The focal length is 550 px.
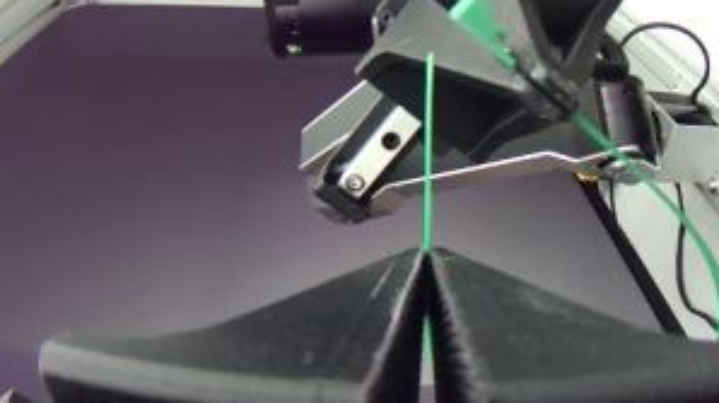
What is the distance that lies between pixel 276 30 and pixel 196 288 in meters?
0.79

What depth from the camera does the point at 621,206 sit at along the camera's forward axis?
2.066ft

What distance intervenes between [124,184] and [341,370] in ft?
3.86

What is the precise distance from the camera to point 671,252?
0.52 m

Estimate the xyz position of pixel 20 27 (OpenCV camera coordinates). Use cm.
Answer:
(-43.4, -19.4, 57.0)

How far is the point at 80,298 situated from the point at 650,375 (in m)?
1.06

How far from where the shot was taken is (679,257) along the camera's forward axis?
0.50m

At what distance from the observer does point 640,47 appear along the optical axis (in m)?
0.53

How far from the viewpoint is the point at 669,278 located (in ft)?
1.72

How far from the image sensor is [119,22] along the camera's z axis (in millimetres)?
1438

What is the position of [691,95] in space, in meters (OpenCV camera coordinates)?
(0.294, -0.087, 0.419)

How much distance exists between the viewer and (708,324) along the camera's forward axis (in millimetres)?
448

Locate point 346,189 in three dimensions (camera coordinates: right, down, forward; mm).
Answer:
(-5, -4, 191)

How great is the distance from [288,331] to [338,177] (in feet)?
0.46

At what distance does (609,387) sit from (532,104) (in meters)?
0.06

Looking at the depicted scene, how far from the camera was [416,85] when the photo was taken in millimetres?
157

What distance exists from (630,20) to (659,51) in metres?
0.10

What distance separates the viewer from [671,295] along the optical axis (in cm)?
51.8
